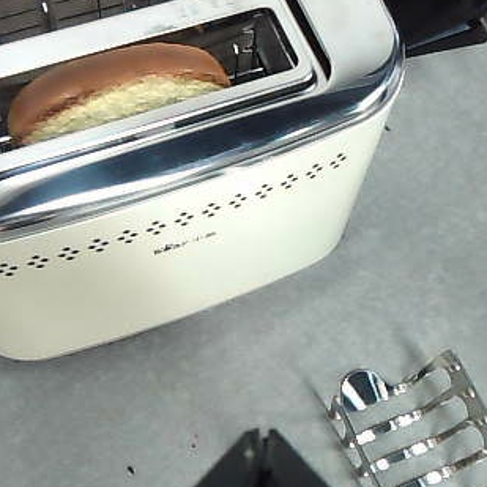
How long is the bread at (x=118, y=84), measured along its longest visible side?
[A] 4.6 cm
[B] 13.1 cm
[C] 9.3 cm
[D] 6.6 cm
C

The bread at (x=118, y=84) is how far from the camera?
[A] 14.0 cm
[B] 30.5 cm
B

